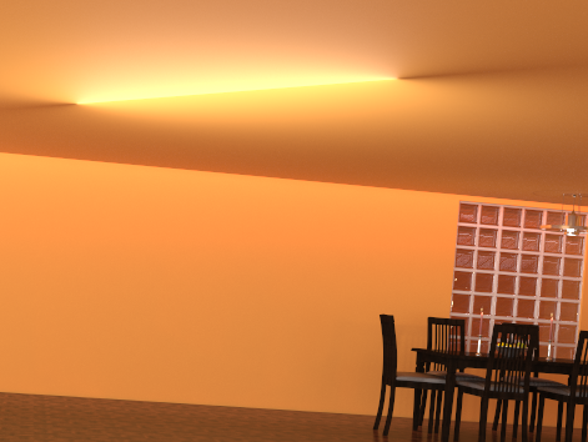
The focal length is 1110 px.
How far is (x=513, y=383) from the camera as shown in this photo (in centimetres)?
735

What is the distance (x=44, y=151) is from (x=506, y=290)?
3.81m

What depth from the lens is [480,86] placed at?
428 cm

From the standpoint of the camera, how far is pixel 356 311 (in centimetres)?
860

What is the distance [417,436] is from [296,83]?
3.73m

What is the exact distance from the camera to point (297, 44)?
375 cm

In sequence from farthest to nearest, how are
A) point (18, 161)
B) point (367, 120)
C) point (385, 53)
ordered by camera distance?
point (18, 161)
point (367, 120)
point (385, 53)

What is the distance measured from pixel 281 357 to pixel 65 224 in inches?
75.8

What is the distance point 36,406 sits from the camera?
23.8 ft

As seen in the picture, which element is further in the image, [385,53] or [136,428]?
[136,428]

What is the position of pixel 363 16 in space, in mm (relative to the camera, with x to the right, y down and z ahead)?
(200, -594, 3340)

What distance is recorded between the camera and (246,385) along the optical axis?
329 inches

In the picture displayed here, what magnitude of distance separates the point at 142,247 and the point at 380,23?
16.7ft

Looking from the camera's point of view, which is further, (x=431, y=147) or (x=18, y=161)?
(x=18, y=161)

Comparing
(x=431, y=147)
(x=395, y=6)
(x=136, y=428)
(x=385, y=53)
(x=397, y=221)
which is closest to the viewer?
(x=395, y=6)

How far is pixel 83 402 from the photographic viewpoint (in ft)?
25.3

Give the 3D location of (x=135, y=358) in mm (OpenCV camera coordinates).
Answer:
(-1184, 1030, 8179)

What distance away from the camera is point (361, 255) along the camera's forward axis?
8629mm

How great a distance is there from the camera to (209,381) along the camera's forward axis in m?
8.30

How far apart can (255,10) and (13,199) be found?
16.7ft

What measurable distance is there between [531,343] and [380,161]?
156 centimetres

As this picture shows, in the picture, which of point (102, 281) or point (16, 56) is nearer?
point (16, 56)

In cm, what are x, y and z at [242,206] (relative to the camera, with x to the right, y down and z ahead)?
(-39, -11, 843)
